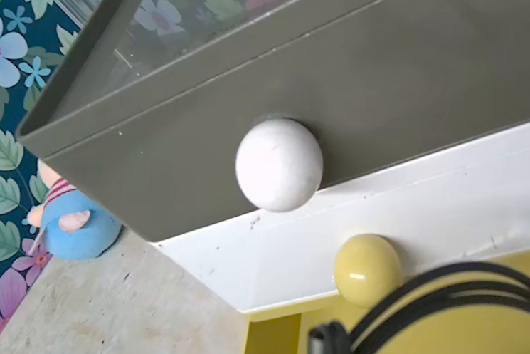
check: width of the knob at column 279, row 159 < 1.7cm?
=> No.
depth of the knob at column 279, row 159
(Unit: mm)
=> 148mm.
